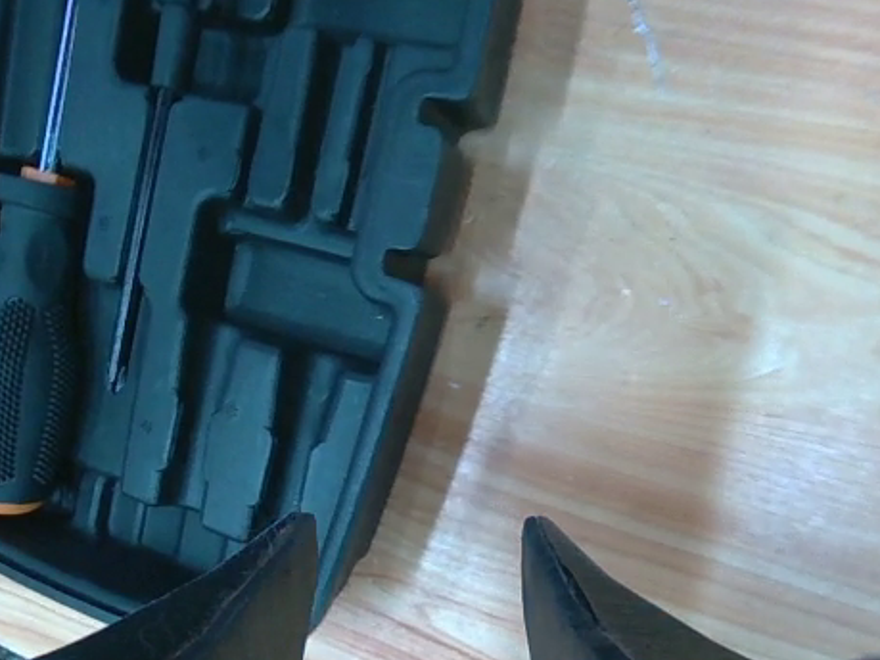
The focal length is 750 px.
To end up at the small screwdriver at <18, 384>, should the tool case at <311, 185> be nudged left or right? Left
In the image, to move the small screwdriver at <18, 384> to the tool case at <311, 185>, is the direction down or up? Up
